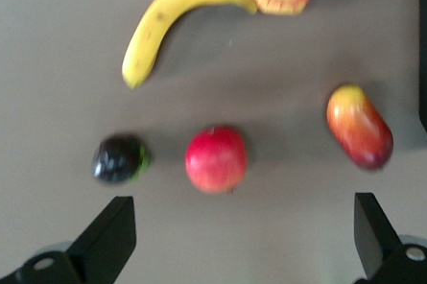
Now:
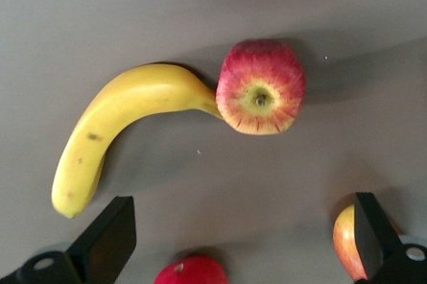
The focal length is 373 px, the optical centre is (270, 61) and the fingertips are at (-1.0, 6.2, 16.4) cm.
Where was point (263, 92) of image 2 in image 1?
out of view
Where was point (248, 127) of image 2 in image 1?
[274, 6]
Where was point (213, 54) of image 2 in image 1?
out of view
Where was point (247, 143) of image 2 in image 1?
[266, 38]
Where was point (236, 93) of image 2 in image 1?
out of view
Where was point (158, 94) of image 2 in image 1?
out of view
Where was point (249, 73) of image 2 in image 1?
out of view
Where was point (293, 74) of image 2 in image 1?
out of view
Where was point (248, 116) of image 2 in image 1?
out of view
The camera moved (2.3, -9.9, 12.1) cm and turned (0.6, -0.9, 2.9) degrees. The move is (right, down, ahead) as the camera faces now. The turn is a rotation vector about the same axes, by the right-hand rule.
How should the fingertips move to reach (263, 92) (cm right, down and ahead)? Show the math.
Match in image 1: out of view, so can't triangulate
Depth ≈ 26.2 cm
Right of the camera = (x − centre x) × depth / focal length = (263 − 270) × 26.2 / 373 = -0.5 cm
Down from the camera = (y − centre y) × depth / focal length = (92 − 61) × 26.2 / 373 = 2.2 cm
From the fingertips = (right, down, depth) − fingertips = (-0.5, 2.2, 26.2) − (-1.0, 6.2, 16.4) = (0.5, -4.0, 9.8) cm
Between the fingers? no
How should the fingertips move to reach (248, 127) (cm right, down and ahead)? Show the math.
Match in image 1: (274, 6)
Lens distortion: small
Without the rotation = (274, 6) rotated by (-0.6, 0.9, -2.9) degrees = (277, 10)
Disparity in y = 10 − 127 = -117 px
Pixels from centre = 10 − 61 = -51 px
Depth = (focal length × move down − pixels from centre × move ahead) / disparity = (373 × (-9.9) − (-51) × 12.1) / (-117) = (-3692.7 − (-617.1)) / (-117) = -3075.6 / (-117) = 26.3 cm
Right of the camera = (x − centre x) × depth / focal length = (248 − 270) × 26.3 / 373 = -1.6 cm
Down from the camera = (y − centre y) × depth / focal length = (127 − 61) × 26.3 / 373 = 4.7 cm
From the fingertips = (right, down, depth) − fingertips = (-1.6, 4.7, 26.3) − (-1.0, 6.2, 16.4) = (-0.6, -1.5, 9.9) cm
Between the fingers? no
